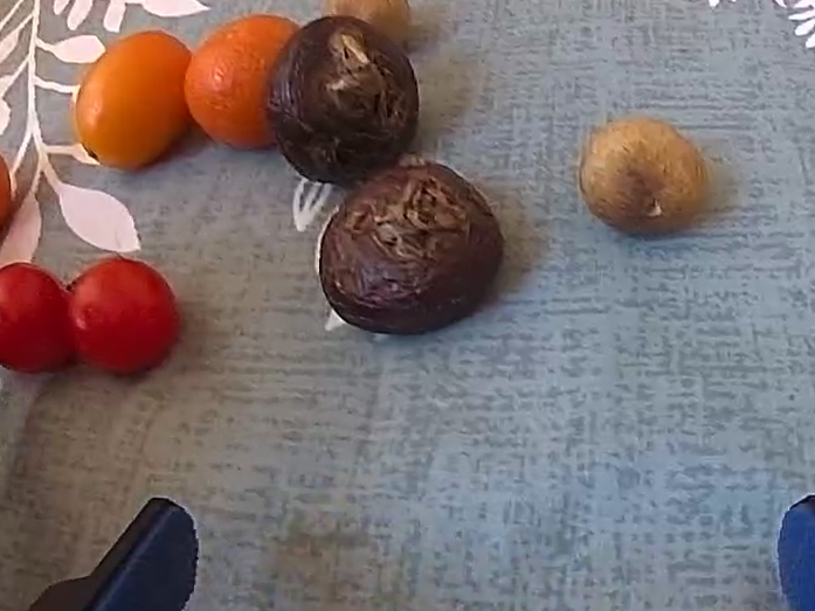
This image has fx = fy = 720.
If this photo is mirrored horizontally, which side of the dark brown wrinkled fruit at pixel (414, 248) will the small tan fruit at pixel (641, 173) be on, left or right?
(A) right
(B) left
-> B
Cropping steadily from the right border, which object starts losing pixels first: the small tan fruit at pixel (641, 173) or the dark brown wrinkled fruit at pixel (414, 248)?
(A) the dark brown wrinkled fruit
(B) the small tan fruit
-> B
